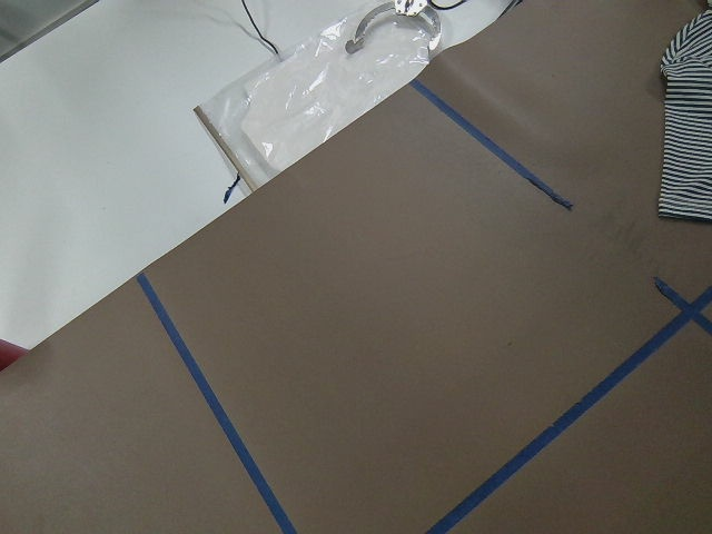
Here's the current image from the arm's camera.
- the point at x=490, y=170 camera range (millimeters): 570
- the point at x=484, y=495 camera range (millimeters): 435
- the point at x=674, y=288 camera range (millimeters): 481
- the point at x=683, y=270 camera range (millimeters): 487
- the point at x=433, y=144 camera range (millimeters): 598
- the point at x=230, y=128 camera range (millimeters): 800
